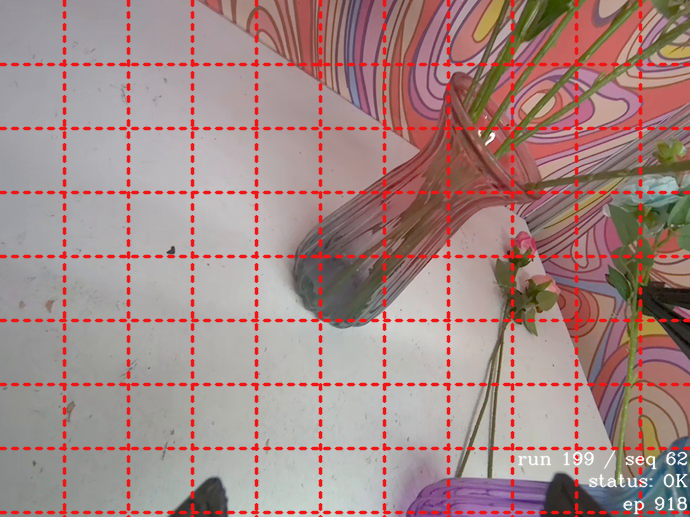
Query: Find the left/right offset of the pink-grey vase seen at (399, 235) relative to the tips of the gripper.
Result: Right by 1.7 centimeters
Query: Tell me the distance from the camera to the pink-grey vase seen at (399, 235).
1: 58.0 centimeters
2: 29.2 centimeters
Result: 2
